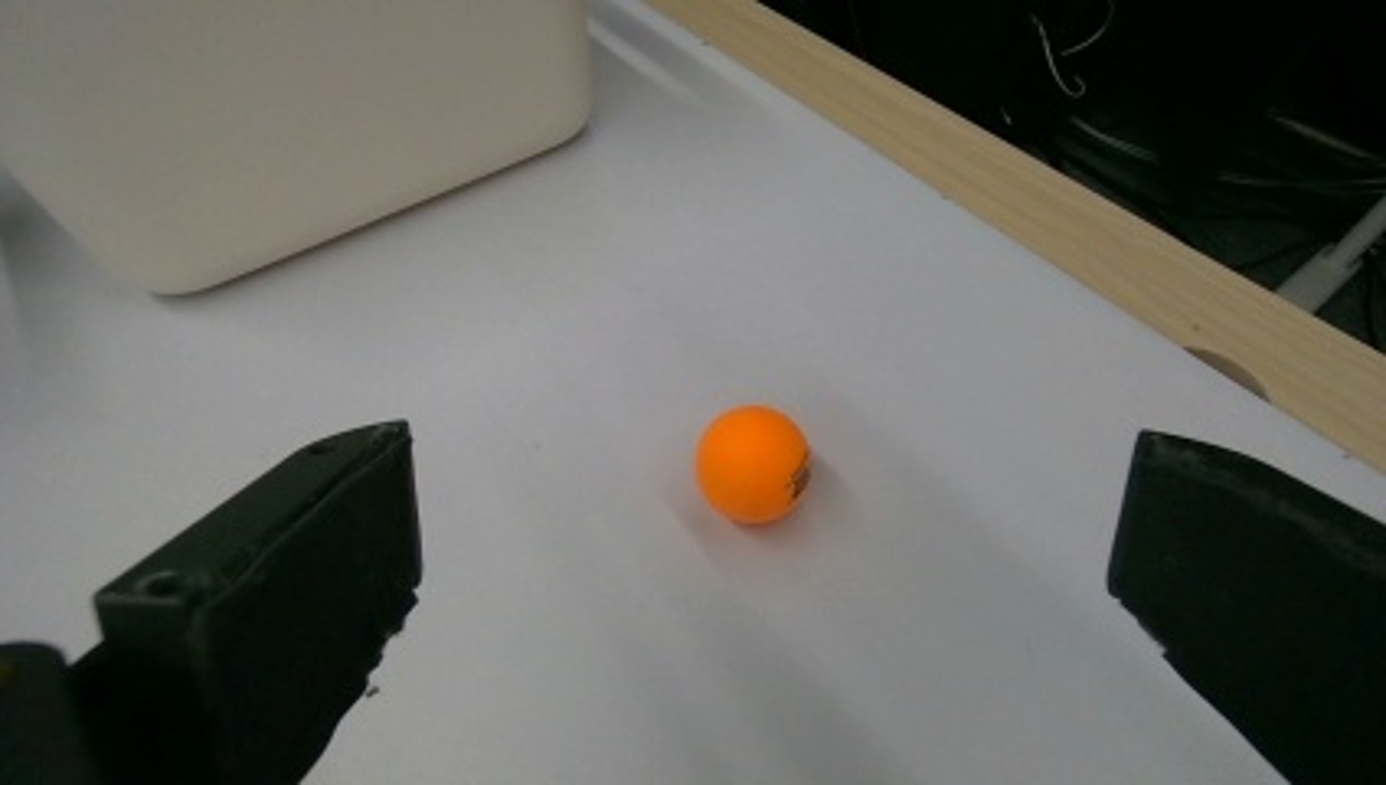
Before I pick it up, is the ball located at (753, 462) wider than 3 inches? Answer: no
